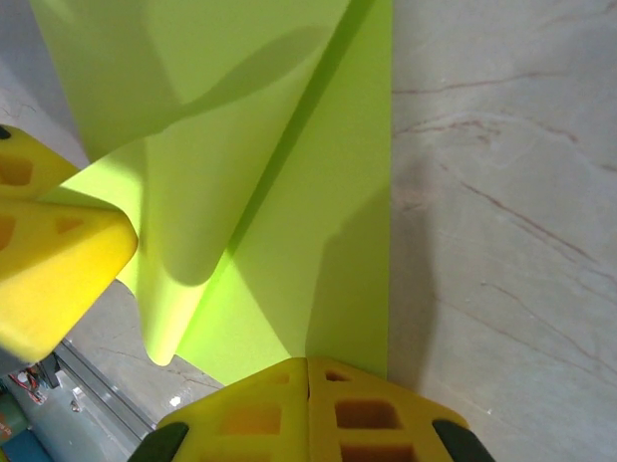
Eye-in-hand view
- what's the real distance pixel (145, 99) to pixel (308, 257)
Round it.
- Close to 5 cm.
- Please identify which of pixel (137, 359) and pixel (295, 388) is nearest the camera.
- Pixel (295, 388), by the look of it.
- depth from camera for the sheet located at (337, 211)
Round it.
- Estimated at 7 cm.
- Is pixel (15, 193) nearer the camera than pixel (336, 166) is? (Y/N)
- N
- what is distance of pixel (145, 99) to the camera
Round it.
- The depth is 9 cm.
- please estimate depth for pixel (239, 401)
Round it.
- That's 7 cm.
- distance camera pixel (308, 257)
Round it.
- I'd say 8 cm.
